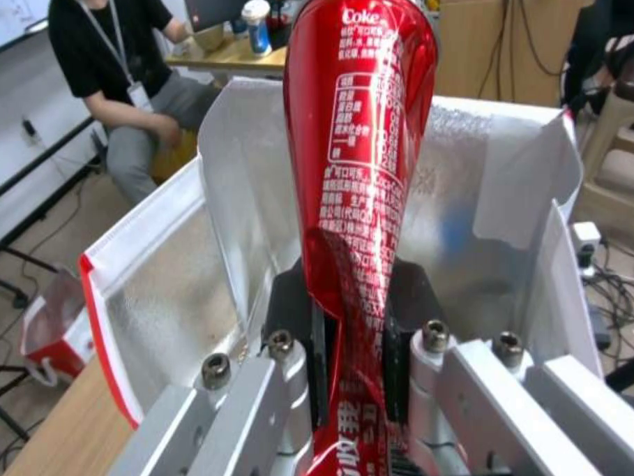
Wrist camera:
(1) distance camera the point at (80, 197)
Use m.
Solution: 2.305
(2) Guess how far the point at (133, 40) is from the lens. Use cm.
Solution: 154.2
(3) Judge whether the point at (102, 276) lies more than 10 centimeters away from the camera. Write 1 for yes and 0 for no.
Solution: 1
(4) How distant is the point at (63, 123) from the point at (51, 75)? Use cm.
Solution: 23.4
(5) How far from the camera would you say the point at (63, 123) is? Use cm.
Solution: 226.8
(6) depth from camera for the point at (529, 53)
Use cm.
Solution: 119.9
